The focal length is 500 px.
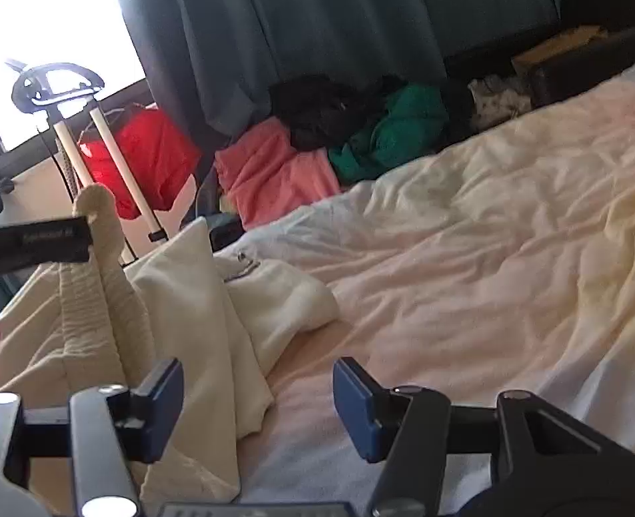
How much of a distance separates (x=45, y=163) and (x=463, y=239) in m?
1.565

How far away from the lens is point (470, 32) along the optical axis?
1.457 metres

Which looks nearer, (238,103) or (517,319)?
(517,319)

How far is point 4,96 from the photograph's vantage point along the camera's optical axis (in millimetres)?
1515

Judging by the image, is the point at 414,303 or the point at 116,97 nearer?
the point at 414,303

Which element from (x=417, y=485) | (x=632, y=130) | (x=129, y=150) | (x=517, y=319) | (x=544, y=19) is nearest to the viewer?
(x=417, y=485)

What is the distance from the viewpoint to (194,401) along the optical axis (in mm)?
303

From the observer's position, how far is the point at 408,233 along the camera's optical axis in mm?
506

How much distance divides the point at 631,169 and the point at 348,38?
46.77 inches

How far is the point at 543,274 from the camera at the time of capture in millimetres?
362

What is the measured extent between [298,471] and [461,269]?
22.3 centimetres

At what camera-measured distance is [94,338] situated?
30.1 centimetres

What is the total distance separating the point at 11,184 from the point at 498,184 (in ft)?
5.428

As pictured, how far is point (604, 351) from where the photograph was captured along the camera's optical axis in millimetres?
265

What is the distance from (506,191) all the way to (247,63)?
1.121 metres

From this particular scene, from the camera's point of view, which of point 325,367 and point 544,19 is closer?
point 325,367

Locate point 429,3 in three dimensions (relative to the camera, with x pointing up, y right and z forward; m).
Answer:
(0.813, 0.380, 1.416)

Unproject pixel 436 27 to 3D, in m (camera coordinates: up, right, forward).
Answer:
(0.736, 0.401, 1.444)

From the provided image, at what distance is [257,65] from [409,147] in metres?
0.598

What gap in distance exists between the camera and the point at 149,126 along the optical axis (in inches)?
46.40

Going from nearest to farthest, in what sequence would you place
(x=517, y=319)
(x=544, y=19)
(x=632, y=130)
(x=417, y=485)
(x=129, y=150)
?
(x=417, y=485) < (x=517, y=319) < (x=632, y=130) < (x=129, y=150) < (x=544, y=19)

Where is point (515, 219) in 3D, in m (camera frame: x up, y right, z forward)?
(0.037, 0.193, 0.454)

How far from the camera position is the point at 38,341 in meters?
0.323
